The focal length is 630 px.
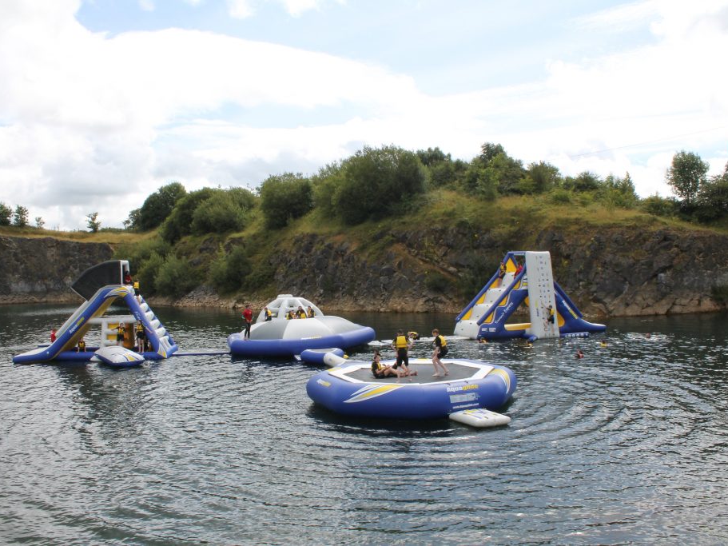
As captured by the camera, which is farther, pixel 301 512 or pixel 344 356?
pixel 344 356

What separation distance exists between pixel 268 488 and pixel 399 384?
7000 millimetres

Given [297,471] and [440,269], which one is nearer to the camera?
[297,471]

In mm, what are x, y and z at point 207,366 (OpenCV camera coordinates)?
(-8413, 5022, 33620)

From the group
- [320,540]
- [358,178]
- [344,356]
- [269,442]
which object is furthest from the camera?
[358,178]

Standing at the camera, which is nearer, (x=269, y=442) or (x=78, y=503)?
(x=78, y=503)

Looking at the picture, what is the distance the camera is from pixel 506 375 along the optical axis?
23290 mm

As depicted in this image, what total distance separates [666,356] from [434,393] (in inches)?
668

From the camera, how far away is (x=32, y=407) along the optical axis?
990 inches

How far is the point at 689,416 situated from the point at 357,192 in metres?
60.5

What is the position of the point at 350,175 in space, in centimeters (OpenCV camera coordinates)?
(-171, -1230, 7923)

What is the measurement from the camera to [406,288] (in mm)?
69020

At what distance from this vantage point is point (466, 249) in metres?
67.9

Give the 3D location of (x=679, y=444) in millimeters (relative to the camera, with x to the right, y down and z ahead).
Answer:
(8987, 4892, 18036)

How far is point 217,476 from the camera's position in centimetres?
1655

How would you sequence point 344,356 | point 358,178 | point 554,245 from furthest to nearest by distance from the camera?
point 358,178, point 554,245, point 344,356

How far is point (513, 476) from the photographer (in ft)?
52.2

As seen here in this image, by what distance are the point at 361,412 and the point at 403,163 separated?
59.0 metres

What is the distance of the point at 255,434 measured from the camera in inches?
793

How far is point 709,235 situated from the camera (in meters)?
58.6

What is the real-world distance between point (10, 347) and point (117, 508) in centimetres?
3513

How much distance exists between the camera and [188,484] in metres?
16.1

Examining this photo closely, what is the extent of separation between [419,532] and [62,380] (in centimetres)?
2409
